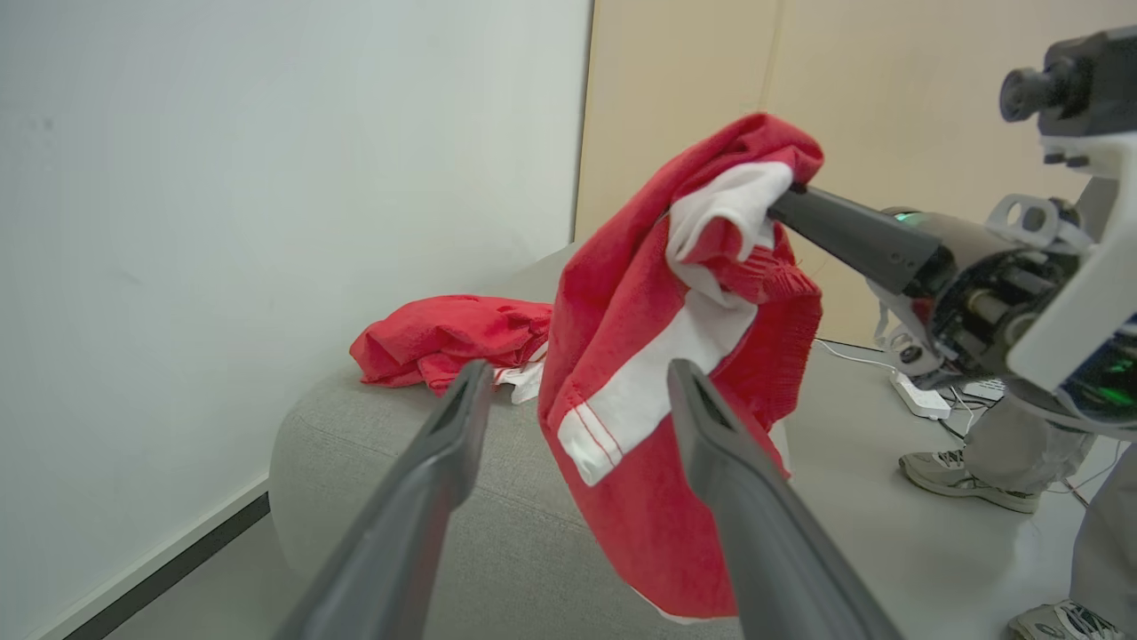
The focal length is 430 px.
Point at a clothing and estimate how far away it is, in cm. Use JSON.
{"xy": [685, 285], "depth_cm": 16.3}
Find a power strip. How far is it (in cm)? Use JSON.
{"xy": [926, 403], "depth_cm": 112.3}
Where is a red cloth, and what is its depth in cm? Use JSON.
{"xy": [448, 330], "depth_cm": 41.8}
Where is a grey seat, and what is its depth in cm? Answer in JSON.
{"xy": [527, 585], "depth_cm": 36.2}
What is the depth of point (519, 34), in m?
1.060
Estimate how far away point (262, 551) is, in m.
0.644
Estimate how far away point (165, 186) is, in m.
0.482
